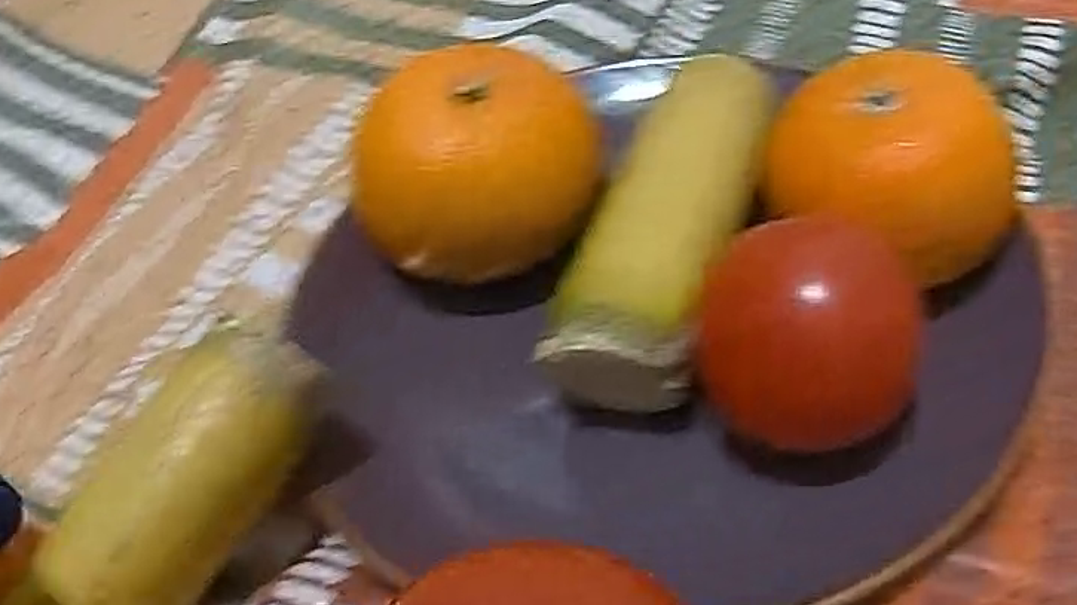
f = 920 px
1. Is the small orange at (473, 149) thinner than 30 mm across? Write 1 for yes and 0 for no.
0
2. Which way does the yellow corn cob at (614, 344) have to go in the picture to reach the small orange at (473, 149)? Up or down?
Up
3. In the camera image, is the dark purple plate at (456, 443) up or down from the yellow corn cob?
Down
